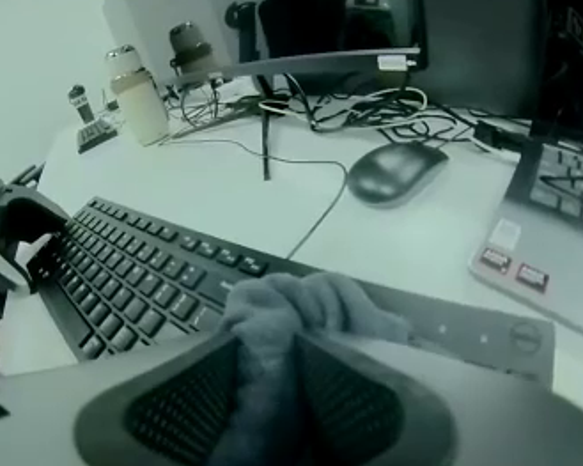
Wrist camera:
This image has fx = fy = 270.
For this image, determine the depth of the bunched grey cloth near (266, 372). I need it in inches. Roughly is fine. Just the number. 4
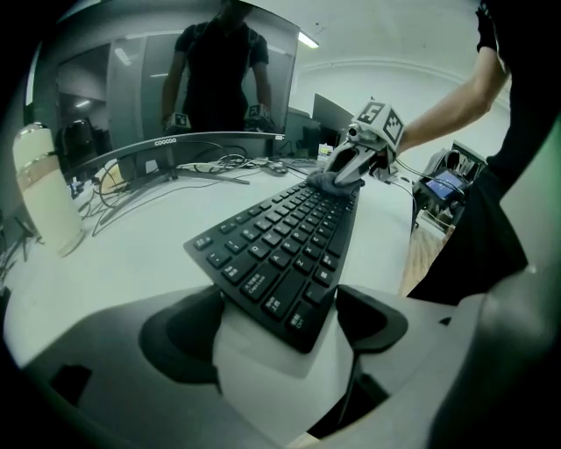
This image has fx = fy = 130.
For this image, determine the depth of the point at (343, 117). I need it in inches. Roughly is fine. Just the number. 32
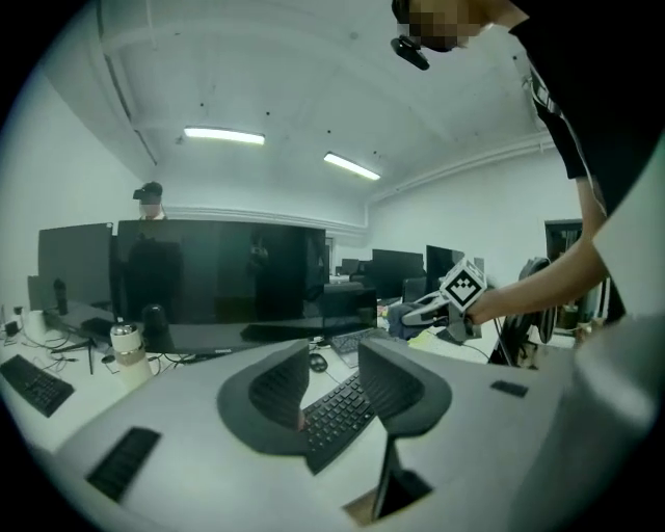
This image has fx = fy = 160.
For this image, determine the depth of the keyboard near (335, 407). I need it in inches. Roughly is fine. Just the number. 11
